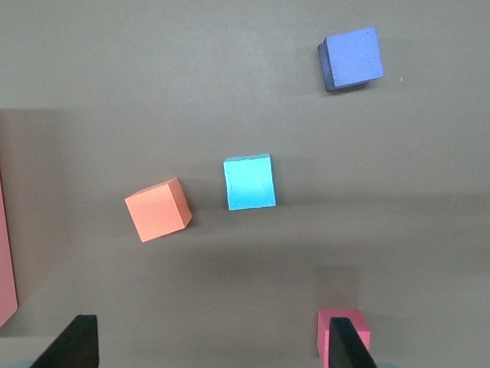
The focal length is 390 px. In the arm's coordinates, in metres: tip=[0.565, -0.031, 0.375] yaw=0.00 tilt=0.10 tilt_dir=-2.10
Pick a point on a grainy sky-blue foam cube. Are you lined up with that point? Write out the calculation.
Grainy sky-blue foam cube: pixel (249, 173)
Going straight down, the gripper lands at: (244, 183)
Offset right in the picture: about 0.006 m
Offset up in the picture: about 0.011 m
Picture right, in the arm's axes = (cos(yaw), sin(yaw)) = (cos(0.00), sin(0.00)) = (1.000, 0.000)
Picture up, in the arm's axes = (-sin(yaw), cos(yaw)) = (0.000, 1.000)
Move = offset right * picture right + offset up * picture up = 0.006 * (1.000, 0.000) + 0.011 * (0.000, 1.000) = (0.006, 0.011) m
Goal = tip + move = (0.565, -0.031) + (0.006, 0.011) = (0.571, -0.020) m
Length of the move = sqrt(0.006^2 + 0.011^2) = 0.013 m
Lined up (within 0.02 m)? 0.013 < 0.02, so yes
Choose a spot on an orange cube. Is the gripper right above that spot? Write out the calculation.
Orange cube: pixel (159, 209)
Going straight down, the gripper lands at: (244, 183)
Offset right in the picture: about -0.106 m
Offset up in the picture: about -0.031 m
Picture right, in the arm's axes = (cos(yaw), sin(yaw)) = (cos(0.00), sin(0.00)) = (1.000, 0.000)
Picture up, in the arm's axes = (-sin(yaw), cos(yaw)) = (0.000, 1.000)
Move = offset right * picture right + offset up * picture up = -0.106 * (1.000, 0.000) + (-0.031) * (0.000, 1.000) = (-0.106, -0.031) m
Goal = tip + move = (0.565, -0.031) + (-0.106, -0.031) = (0.459, -0.062) m
Length of the move = sqrt((-0.106)^2 + (-0.031)^2) = 0.110 m
Lined up (within 0.02 m)? 0.110 >= 0.02, so no
